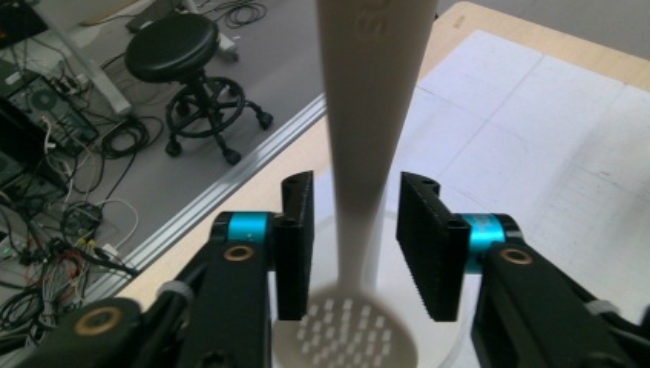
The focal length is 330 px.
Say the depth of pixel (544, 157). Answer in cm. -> 46.2 cm
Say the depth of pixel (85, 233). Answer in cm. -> 127.0 cm
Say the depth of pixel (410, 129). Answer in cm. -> 51.2 cm
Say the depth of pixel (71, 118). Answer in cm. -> 135.2 cm
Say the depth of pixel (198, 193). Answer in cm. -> 131.9 cm
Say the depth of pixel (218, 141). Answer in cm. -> 132.8 cm
